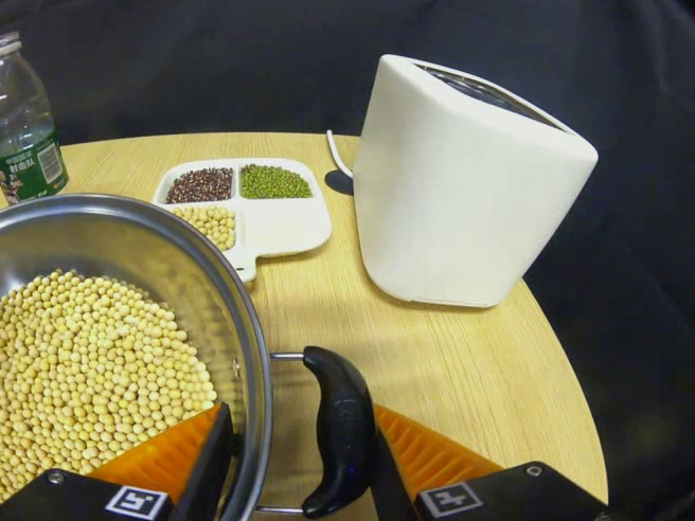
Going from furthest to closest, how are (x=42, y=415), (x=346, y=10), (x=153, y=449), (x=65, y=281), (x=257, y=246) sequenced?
(x=346, y=10) → (x=257, y=246) → (x=65, y=281) → (x=42, y=415) → (x=153, y=449)

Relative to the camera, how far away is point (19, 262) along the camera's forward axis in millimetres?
151

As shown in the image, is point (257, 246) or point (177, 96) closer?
point (257, 246)

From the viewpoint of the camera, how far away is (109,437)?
12.0cm

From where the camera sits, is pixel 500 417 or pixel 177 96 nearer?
pixel 500 417

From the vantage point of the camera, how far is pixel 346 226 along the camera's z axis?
1.071 feet

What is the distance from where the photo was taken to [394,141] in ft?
0.746

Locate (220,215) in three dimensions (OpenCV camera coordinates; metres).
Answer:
(-0.109, -0.045, 0.277)

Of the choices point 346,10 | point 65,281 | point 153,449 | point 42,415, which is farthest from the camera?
point 346,10

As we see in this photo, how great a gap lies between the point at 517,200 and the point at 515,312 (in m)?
0.139

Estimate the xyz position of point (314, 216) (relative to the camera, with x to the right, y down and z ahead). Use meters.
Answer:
(-0.030, -0.046, 0.307)

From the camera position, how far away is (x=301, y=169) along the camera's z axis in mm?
375

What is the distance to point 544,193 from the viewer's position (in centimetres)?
18.5

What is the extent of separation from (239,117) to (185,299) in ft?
1.508

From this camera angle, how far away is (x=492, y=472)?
0.253 feet

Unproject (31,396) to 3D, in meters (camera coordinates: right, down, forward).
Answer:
(-0.179, 0.093, 0.116)

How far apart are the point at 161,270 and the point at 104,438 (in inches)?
4.52

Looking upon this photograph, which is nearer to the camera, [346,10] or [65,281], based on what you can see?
[65,281]

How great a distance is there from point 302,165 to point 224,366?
29.4 cm

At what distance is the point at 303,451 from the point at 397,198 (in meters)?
0.182

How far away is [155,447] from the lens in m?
0.086

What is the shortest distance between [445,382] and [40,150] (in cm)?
35.4

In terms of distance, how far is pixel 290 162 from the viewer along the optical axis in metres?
0.380
